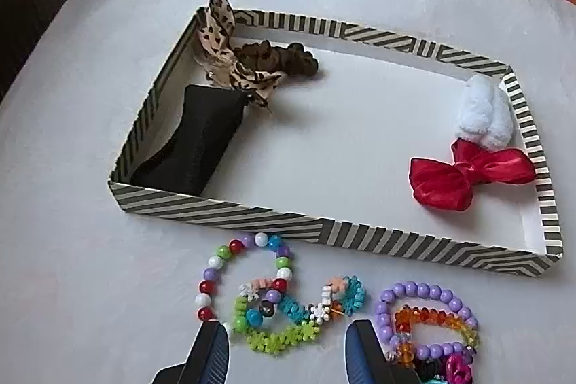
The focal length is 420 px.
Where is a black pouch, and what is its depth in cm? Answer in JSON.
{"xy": [187, 160], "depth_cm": 28.1}
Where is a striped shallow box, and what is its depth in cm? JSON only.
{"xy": [135, 200], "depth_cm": 27.2}
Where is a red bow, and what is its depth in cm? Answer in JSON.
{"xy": [441, 184], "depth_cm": 30.0}
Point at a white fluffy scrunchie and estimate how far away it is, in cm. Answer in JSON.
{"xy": [486, 123], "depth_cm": 32.2}
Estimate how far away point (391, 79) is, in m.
0.39
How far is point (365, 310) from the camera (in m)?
0.27
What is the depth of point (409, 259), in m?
0.29
